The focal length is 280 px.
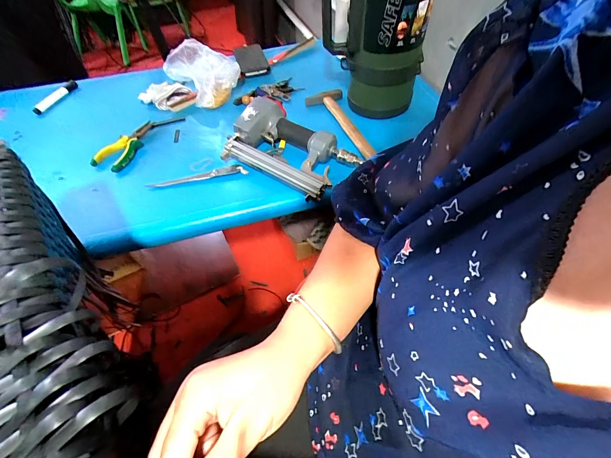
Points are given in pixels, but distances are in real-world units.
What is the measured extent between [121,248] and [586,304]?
0.563 meters

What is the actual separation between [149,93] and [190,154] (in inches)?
9.70

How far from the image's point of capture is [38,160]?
0.601 metres

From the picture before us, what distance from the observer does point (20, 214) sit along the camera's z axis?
26.6cm

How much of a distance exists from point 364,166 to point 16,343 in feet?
1.138

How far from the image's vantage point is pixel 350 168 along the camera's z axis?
528 mm

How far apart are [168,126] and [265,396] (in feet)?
2.137

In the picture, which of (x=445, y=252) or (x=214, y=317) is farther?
(x=214, y=317)

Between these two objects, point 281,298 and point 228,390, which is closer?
point 228,390

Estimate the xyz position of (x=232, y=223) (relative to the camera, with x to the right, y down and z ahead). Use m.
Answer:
(-0.132, -0.009, 0.500)

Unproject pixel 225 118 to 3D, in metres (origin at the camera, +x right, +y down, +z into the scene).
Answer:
(-0.192, -0.263, 0.667)

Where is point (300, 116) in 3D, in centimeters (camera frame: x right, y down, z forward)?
(-1.3, -28.8, 71.5)

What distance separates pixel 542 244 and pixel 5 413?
0.319m

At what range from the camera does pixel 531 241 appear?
148 millimetres

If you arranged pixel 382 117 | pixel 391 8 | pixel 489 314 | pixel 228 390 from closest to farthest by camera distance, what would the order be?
1. pixel 489 314
2. pixel 228 390
3. pixel 391 8
4. pixel 382 117

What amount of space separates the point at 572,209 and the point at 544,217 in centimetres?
1.3

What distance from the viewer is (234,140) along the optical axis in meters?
0.544

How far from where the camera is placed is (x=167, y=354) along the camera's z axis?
2.769ft

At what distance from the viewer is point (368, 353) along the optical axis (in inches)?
11.40

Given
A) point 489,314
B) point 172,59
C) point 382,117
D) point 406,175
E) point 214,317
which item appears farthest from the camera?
point 214,317

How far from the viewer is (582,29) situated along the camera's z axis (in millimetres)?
134

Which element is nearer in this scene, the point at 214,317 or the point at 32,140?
the point at 32,140

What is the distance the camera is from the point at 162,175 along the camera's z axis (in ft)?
1.801
